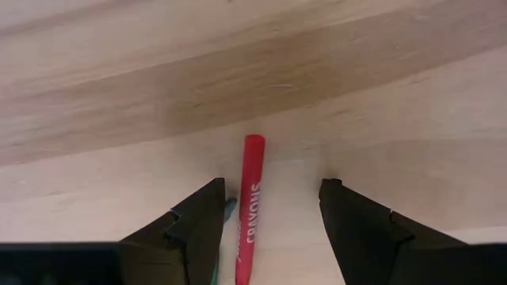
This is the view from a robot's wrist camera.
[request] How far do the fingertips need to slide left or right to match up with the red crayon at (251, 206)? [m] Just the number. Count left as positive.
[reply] 0.010
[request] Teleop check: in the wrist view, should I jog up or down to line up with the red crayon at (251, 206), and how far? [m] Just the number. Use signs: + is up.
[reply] -0.008
